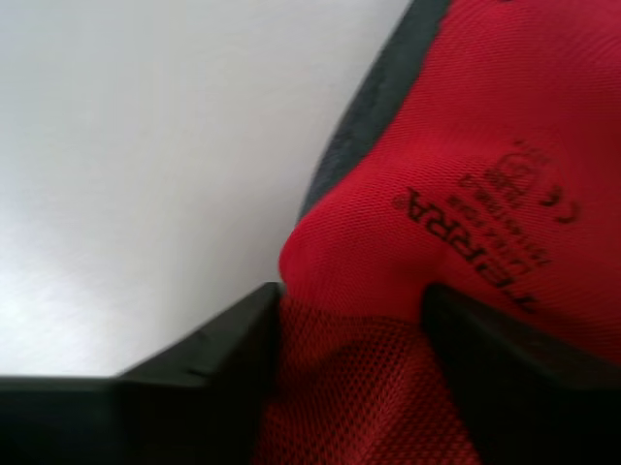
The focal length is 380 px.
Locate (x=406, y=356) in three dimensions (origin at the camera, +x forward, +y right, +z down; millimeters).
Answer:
(91, 23, 30)

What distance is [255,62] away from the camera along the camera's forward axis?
0.381ft

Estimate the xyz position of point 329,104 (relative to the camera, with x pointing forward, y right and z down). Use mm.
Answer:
(119, 6, -40)

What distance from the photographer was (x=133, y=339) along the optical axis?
11.4cm

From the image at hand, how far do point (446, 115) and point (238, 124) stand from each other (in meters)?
0.061

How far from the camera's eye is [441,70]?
10.9 cm

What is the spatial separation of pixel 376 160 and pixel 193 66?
62 mm

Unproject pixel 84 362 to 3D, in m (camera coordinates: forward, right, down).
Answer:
(0.112, -0.067, 0.039)

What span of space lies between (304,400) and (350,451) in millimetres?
15

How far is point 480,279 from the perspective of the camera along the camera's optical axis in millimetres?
97

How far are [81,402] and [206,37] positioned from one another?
110 millimetres

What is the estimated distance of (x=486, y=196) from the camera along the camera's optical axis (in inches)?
3.92

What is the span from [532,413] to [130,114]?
122mm

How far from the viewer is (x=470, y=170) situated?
0.328 feet

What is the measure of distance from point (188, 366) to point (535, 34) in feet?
0.408

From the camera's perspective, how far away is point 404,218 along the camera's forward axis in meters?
0.096

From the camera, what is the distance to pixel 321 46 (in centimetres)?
11.8

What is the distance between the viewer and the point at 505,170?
0.331ft
